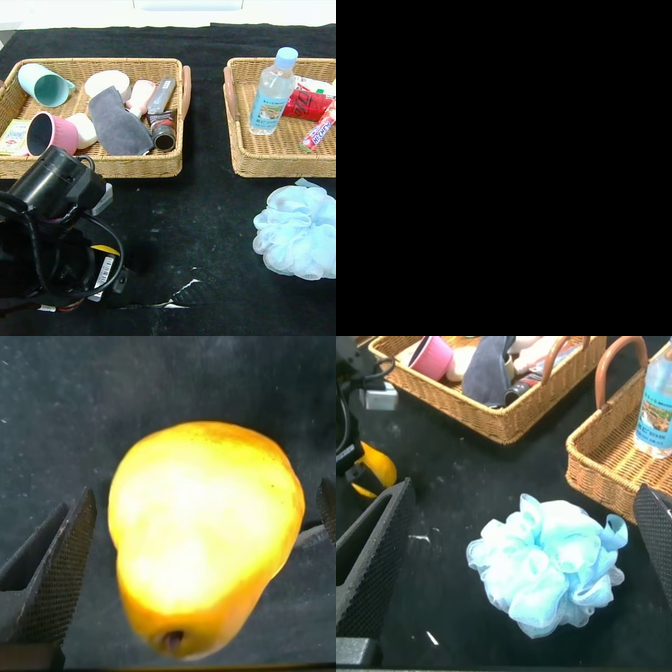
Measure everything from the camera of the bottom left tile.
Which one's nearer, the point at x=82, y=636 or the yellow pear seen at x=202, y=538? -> The yellow pear seen at x=202, y=538
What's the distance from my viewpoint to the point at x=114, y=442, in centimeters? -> 12.9 centimeters
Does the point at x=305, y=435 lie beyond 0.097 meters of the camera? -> Yes
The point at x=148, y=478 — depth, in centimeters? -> 8.7 centimeters
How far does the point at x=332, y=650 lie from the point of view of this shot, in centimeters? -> 21.5 centimeters
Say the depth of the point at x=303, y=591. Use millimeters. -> 180 millimeters
